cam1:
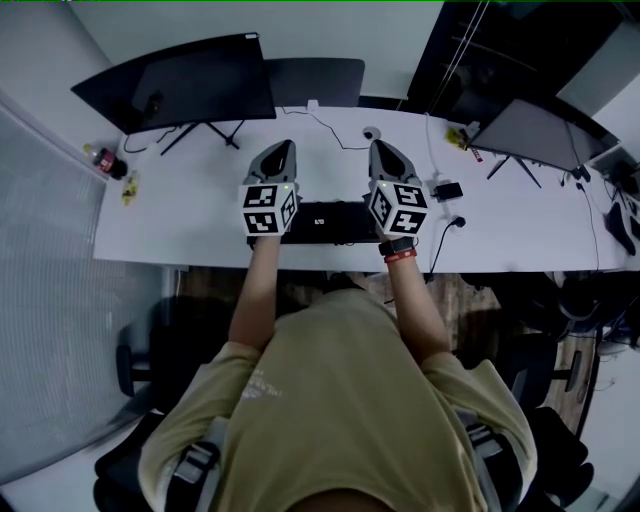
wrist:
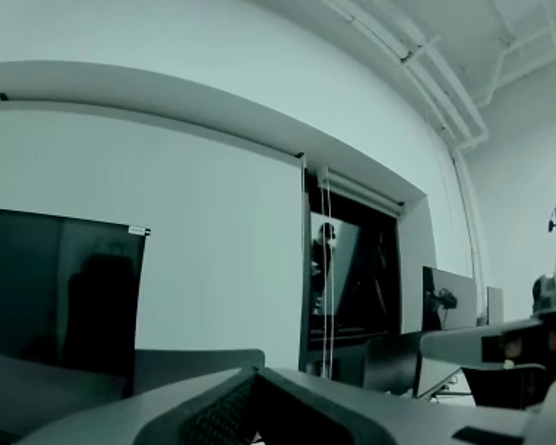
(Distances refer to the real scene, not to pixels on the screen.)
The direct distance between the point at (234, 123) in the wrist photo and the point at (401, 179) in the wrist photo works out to 37 in.
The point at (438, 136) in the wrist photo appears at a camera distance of 82 in.
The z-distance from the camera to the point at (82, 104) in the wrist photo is 23 in.
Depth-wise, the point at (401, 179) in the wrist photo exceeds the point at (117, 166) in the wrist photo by 23 in.
